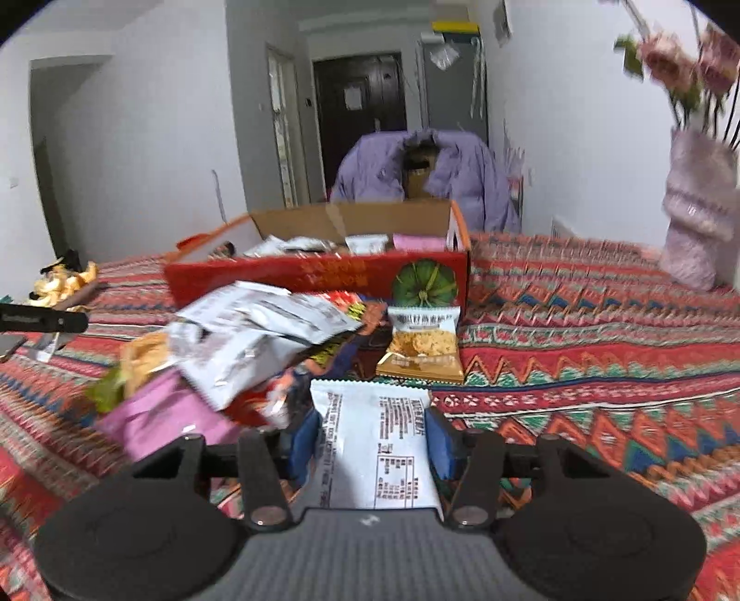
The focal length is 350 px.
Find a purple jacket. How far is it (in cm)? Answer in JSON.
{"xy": [466, 176], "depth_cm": 98.0}
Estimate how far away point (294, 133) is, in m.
3.402
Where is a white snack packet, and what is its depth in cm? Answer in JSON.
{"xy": [366, 242], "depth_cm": 47.7}
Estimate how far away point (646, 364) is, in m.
0.225
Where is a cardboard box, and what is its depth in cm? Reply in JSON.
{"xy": [379, 276], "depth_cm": 29.3}
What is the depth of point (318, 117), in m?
3.921
